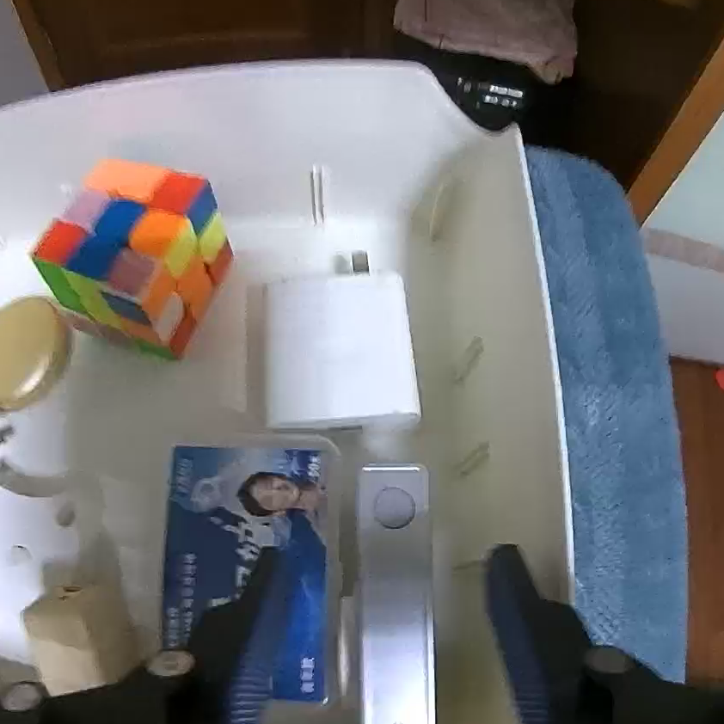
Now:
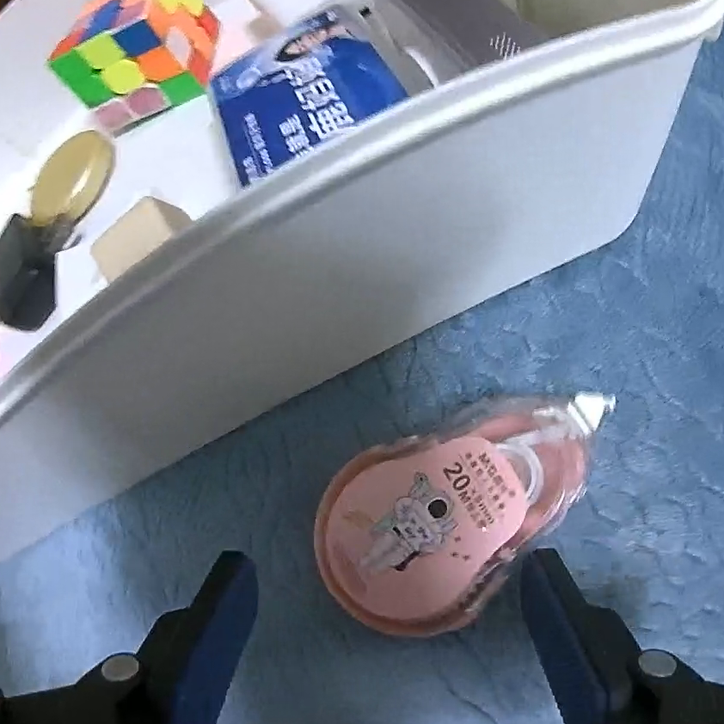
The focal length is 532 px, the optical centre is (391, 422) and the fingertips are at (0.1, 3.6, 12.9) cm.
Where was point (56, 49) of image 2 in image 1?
[44, 241]
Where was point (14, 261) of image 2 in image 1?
out of view
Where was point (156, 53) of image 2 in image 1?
[139, 326]
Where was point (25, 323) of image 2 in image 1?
out of view
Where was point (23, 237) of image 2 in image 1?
out of view
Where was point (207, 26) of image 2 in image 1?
[215, 270]
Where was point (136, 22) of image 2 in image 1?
[134, 293]
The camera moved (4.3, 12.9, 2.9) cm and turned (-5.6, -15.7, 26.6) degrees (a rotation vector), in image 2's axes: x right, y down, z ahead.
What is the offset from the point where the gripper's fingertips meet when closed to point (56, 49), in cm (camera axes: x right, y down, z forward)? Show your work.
Same point in image 1: (44, 241)
Lens distortion: too large to triangulate
Estimated depth ≈ 15.0 cm
Right of the camera ≈ -14.3 cm
Down from the camera ≈ -16.0 cm
From the fingertips = (right, down, depth) - fingertips = (-14.3, -16.0, 15.0) - (0.1, 3.6, 12.9) = (-14.4, -19.6, 2.1) cm
Would the fingertips close on that exact spot? no
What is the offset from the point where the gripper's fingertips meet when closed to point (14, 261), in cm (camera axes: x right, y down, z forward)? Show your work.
Same point in image 1: out of view, so can't triangulate
Estimated depth ≈ 17.7 cm
Right of the camera ≈ -16.1 cm
Down from the camera ≈ -6.9 cm
From the fingertips = (right, down, depth) - fingertips = (-16.1, -6.9, 17.7) - (0.1, 3.6, 12.9) = (-16.2, -10.5, 4.8) cm
Would the fingertips close on that exact spot? no
